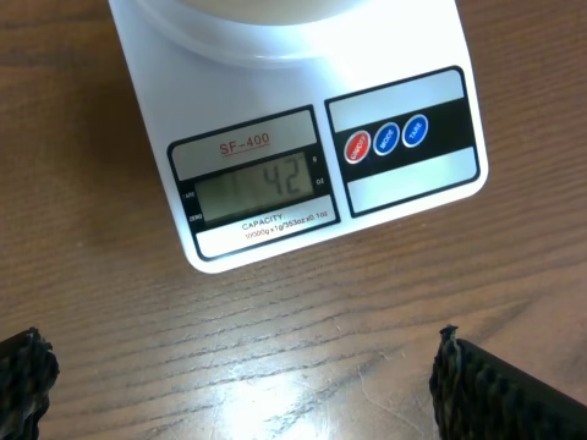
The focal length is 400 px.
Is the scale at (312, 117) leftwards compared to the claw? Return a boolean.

False

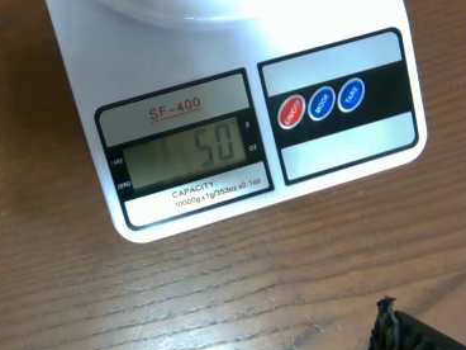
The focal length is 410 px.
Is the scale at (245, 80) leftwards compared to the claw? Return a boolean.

False

